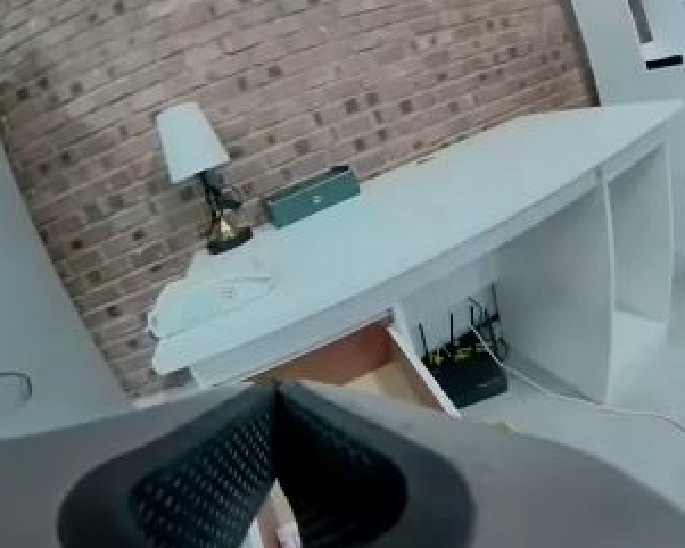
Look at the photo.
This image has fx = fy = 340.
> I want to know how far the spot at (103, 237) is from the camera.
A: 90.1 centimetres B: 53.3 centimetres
A
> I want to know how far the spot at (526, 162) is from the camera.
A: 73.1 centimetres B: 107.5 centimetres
A
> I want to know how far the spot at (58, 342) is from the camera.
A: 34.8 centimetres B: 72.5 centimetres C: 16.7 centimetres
B
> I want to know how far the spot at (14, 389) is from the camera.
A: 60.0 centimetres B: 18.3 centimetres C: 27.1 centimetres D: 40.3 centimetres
B
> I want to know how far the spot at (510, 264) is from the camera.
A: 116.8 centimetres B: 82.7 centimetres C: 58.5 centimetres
A
